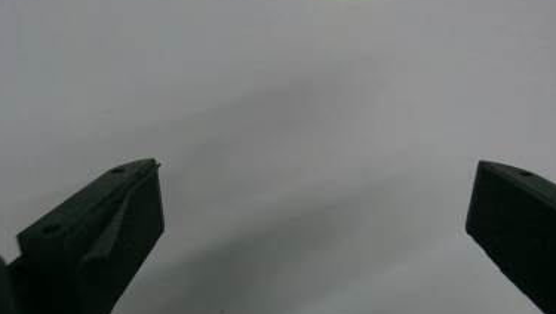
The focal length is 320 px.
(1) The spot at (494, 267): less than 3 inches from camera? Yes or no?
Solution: No
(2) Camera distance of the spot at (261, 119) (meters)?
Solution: 0.148 meters
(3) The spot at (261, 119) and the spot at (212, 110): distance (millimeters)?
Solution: 22 millimeters
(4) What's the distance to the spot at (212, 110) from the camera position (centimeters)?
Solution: 14.6 centimeters
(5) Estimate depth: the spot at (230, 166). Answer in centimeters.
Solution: 13.9 centimeters
